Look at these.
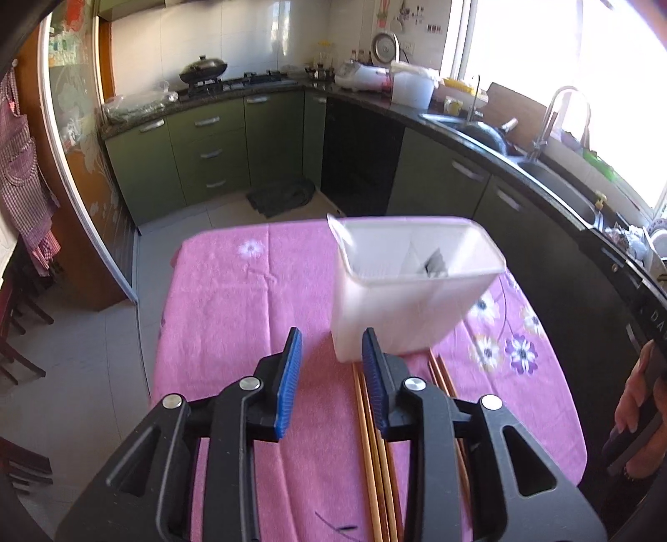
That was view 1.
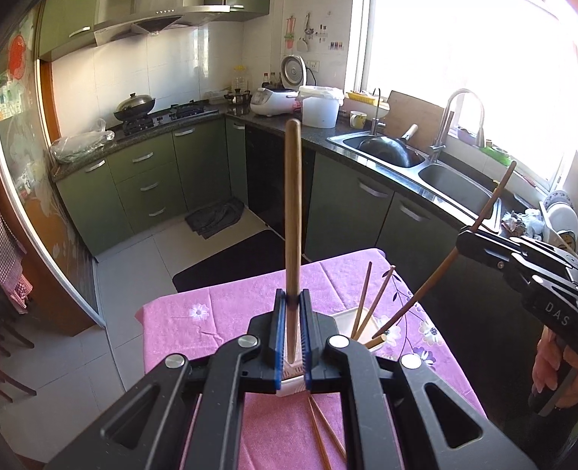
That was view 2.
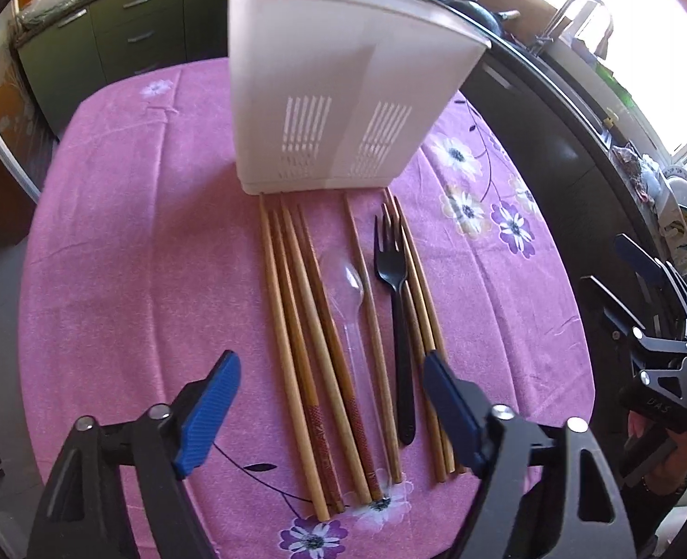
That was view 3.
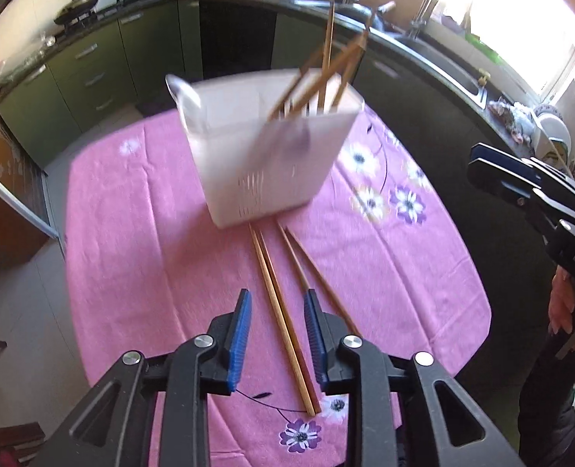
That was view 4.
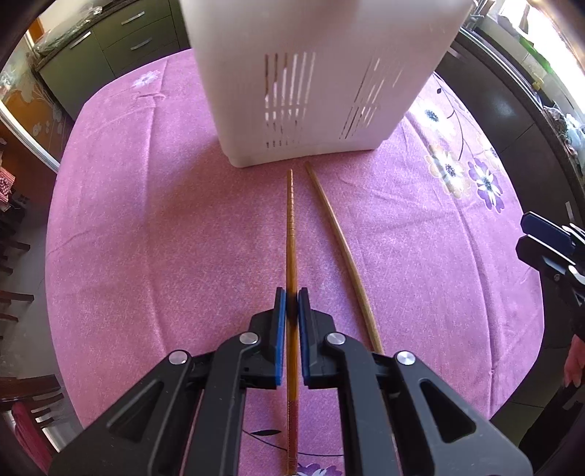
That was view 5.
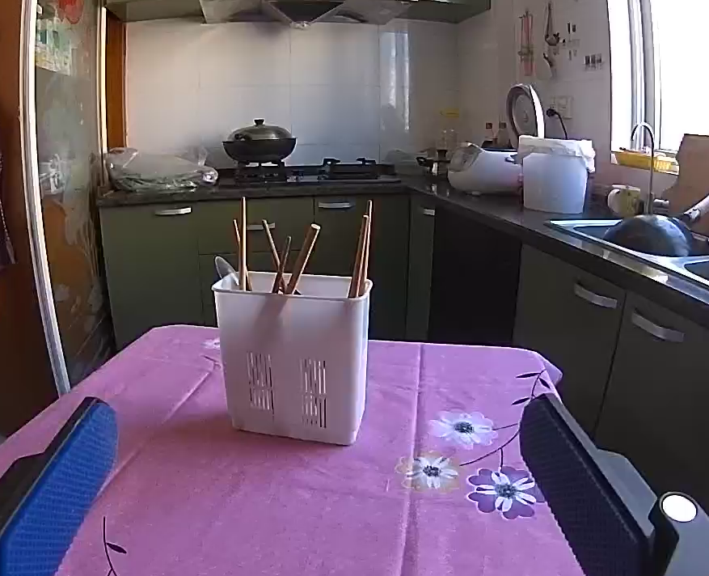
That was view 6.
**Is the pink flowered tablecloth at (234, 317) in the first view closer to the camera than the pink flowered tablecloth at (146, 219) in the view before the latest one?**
no

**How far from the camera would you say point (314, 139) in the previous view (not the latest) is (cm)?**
14.8 cm

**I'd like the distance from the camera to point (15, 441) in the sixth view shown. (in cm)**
43.1 cm

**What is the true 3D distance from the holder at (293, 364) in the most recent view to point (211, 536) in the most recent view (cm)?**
17.7 cm

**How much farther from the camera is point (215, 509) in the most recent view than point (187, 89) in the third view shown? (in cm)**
14.4 cm

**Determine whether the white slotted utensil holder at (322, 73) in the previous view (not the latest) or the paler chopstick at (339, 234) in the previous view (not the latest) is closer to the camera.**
the white slotted utensil holder

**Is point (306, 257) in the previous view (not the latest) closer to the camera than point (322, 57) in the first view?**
yes

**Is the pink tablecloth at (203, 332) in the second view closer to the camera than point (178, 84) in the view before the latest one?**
no

